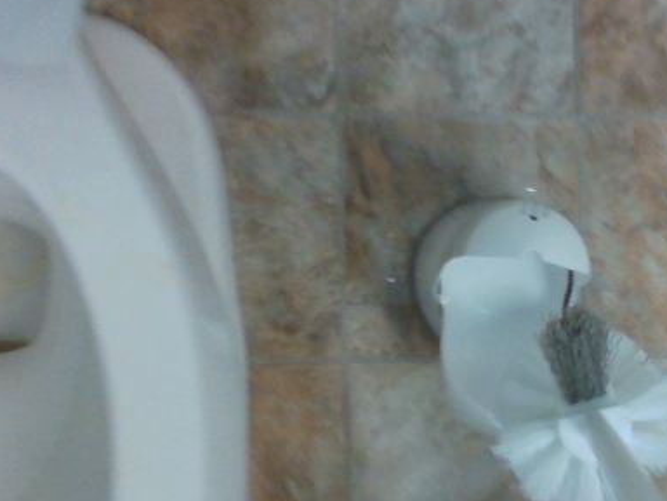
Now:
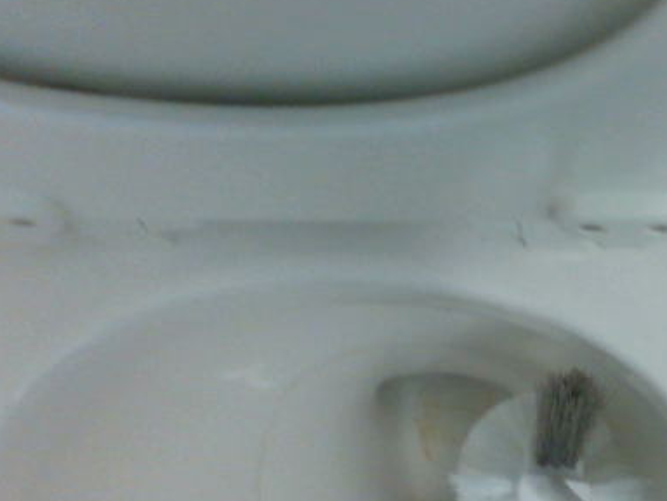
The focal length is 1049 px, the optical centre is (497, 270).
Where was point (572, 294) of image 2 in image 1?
out of view
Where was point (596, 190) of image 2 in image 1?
out of view
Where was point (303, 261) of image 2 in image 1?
out of view
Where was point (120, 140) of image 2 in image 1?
out of view
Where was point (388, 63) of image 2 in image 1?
out of view
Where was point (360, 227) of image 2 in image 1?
out of view
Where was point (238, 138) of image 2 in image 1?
out of view
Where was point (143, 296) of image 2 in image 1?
out of view
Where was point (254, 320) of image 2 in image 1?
out of view
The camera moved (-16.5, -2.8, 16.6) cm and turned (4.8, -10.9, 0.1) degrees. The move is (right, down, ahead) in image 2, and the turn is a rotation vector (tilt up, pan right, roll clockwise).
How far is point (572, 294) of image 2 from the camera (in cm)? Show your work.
In image 1: out of view, so can't triangulate
Depth by eye ≈ 34.9 cm
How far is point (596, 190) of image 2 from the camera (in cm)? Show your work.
In image 1: out of view, so can't triangulate
Depth by eye ≈ 28.2 cm
